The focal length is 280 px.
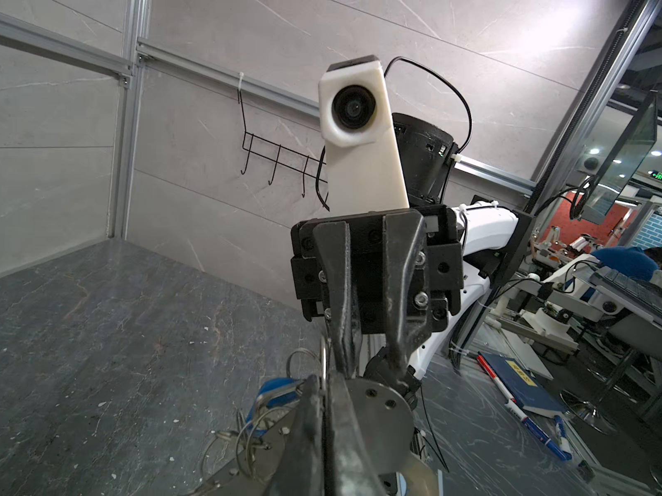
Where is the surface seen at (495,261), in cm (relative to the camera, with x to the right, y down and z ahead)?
(25.8, 1.9, 44.3)

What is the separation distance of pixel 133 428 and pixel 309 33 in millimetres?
766

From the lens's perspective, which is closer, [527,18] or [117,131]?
[527,18]

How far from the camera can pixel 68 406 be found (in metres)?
0.386

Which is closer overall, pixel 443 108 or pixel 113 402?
pixel 113 402

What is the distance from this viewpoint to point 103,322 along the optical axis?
1.701 feet

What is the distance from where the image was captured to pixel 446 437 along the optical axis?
1.859 ft

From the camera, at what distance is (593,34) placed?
1.859 ft

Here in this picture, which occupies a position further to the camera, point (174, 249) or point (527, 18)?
point (174, 249)

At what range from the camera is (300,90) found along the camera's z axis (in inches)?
25.79

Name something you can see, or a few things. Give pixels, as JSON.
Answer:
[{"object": "thin silver metal keyring", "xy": [325, 354]}]

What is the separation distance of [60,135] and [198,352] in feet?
1.713

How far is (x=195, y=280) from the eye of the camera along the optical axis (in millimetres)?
720

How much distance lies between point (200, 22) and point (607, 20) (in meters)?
0.883

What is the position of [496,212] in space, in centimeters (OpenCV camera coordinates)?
(23.8, -4.9, 40.3)

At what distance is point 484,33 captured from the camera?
0.585m

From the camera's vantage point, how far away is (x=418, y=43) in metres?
0.602

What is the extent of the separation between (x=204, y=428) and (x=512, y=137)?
81.4 cm
